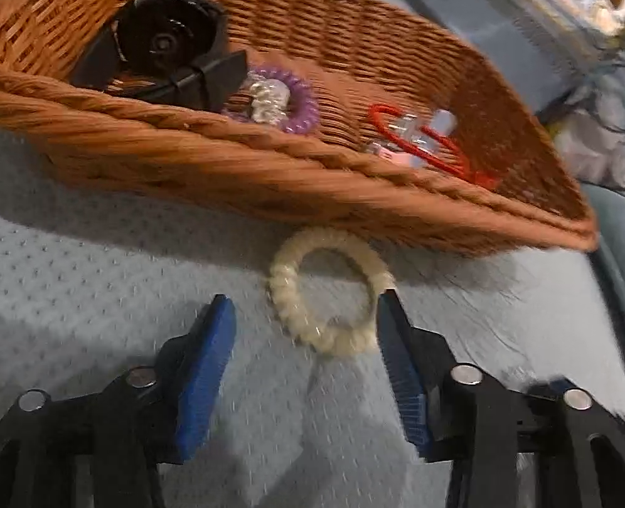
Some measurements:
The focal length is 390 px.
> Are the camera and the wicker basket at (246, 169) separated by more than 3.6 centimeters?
Yes.
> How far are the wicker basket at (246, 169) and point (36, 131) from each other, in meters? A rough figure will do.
0.05 meters.
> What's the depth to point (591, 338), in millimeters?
246 millimeters.
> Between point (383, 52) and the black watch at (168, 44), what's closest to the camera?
The black watch at (168, 44).
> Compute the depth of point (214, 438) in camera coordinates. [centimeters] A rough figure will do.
11 centimeters.
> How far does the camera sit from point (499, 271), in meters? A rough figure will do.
0.22 meters.
